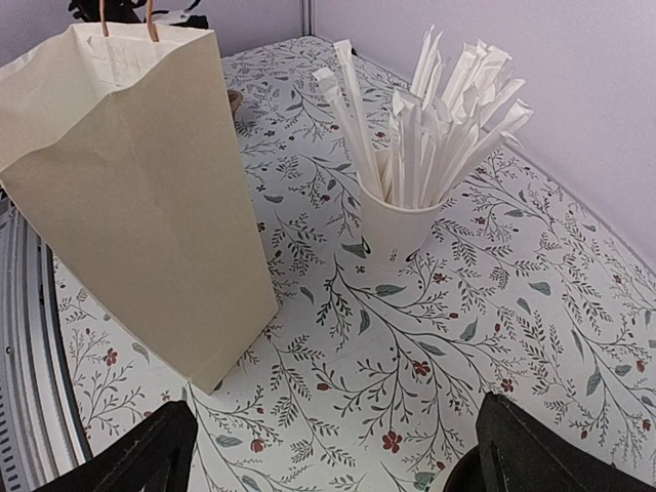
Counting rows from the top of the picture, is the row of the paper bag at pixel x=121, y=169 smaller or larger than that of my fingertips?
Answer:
Smaller
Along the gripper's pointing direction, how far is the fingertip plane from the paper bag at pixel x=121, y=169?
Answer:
6.4 cm
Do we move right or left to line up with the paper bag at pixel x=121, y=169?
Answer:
Left
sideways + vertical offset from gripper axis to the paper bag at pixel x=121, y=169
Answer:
Left by 8.7 cm; up by 6.2 cm
